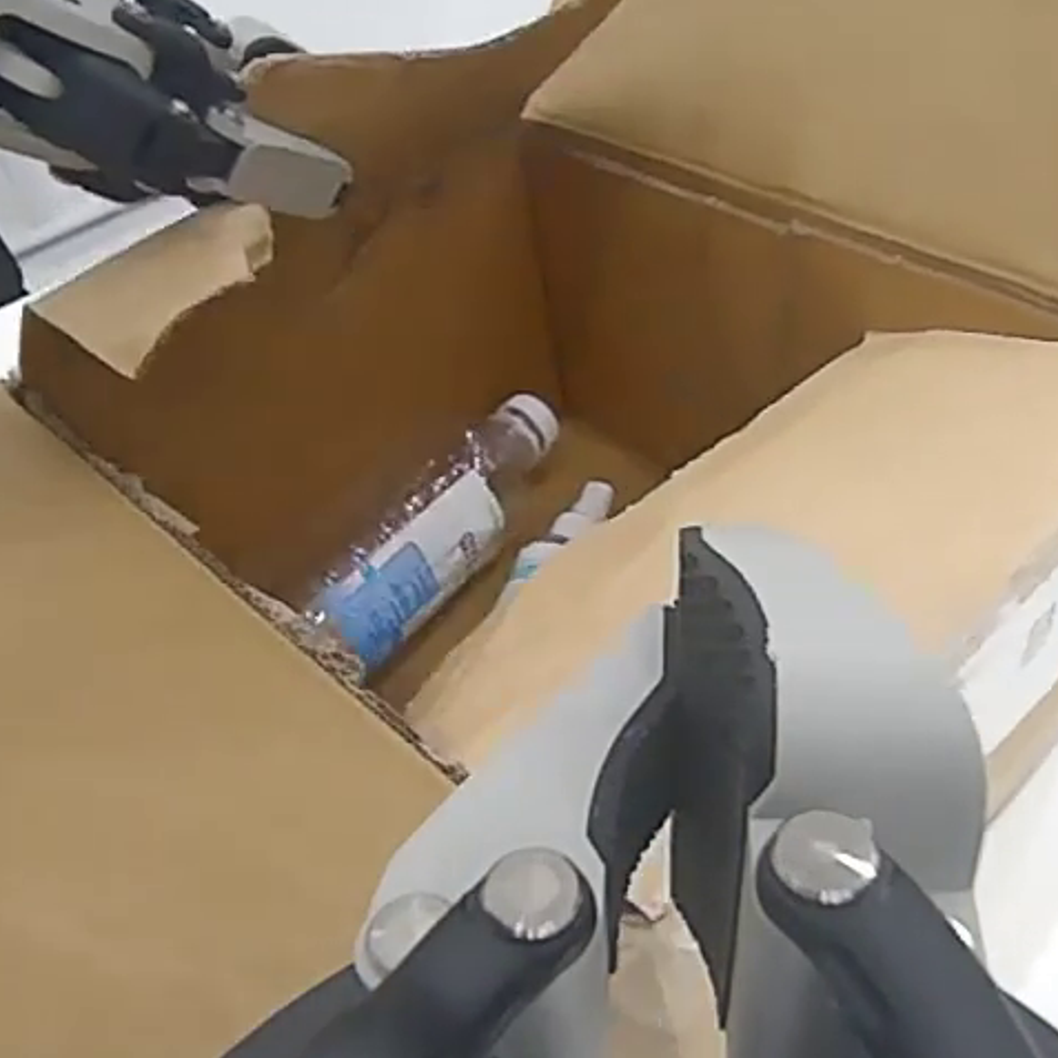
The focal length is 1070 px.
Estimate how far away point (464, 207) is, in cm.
43.1
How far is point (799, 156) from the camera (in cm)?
37.7
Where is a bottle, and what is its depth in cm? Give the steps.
Pixel: (440, 529)
Endpoints: (405, 487), (482, 564)
Apparent size = sqrt((482 - 405)^2 + (564 - 487)^2) = 109 px
True size ≈ 4.6 cm
Distance from the camera = focal length * true size / apparent size = 1070 * 4.6 / 109 = 45.2 cm
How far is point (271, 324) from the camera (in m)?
0.380
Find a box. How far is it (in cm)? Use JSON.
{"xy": [866, 202], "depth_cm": 36.0}
